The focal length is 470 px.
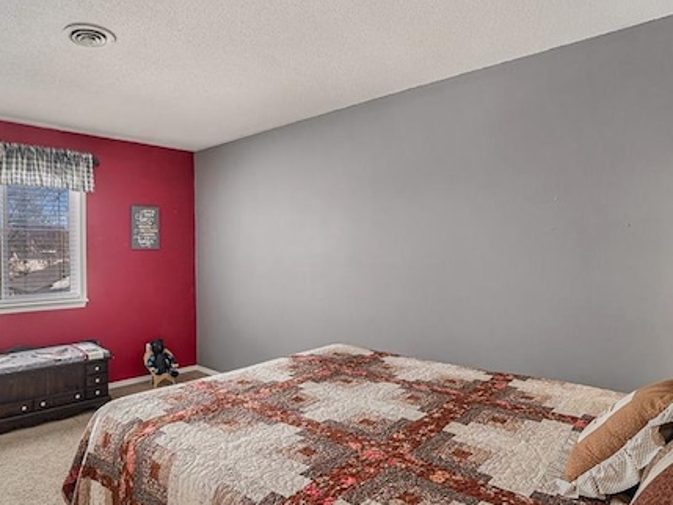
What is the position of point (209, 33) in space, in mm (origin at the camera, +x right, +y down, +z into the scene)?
(-691, -1177, 2486)

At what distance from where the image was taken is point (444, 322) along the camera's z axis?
3.46m

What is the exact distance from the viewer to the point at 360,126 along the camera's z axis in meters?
3.89

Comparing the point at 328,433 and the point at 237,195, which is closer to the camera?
the point at 328,433

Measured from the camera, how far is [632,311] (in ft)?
9.10

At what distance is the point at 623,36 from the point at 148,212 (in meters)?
4.16

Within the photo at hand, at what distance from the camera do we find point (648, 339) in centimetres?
273

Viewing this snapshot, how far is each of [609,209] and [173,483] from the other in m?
2.64

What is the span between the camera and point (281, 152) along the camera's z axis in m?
4.46

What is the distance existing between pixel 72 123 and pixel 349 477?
13.0 feet

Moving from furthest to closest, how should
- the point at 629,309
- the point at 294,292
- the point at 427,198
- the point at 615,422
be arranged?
the point at 294,292 → the point at 427,198 → the point at 629,309 → the point at 615,422

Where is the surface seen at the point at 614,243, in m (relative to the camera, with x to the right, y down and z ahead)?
(1.51, -0.05, 2.82)

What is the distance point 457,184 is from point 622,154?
3.11 ft

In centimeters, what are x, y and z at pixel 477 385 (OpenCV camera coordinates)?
(67, 65, 240)

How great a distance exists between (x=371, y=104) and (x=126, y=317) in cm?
317

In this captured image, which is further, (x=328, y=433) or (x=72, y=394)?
(x=72, y=394)

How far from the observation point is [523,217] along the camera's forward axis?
3132mm

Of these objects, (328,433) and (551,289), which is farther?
(551,289)

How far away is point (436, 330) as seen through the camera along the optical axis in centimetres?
350

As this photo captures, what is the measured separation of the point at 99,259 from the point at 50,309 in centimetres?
65

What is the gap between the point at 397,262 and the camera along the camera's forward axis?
3.69 meters

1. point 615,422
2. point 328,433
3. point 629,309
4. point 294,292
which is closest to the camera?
point 615,422

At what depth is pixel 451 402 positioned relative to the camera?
2130mm
